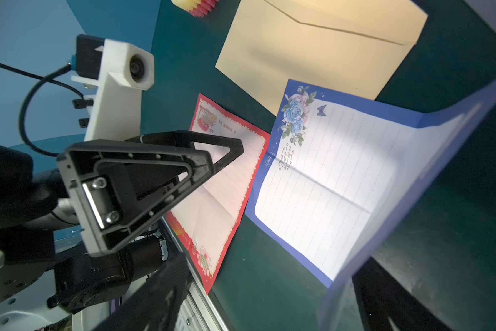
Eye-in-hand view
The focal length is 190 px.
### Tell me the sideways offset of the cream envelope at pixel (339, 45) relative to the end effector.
right: 0.070 m

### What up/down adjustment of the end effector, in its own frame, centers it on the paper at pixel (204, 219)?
down: 0.130 m

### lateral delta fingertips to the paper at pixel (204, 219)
left: 0.096 m

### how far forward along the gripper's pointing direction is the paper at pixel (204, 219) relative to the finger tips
0.164 m

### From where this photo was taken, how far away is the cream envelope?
0.176 m

